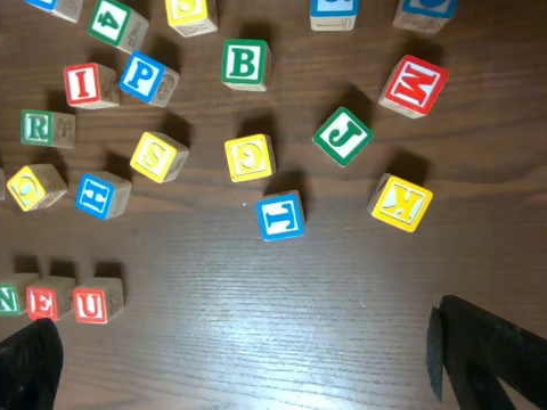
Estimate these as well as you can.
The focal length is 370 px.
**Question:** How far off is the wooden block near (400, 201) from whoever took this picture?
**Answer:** The wooden block near (400, 201) sits about 24.5 cm away.

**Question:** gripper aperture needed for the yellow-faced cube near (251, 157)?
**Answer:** About 3.2 cm across.

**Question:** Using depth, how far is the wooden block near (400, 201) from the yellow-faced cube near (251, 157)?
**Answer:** About 10.5 cm apart.

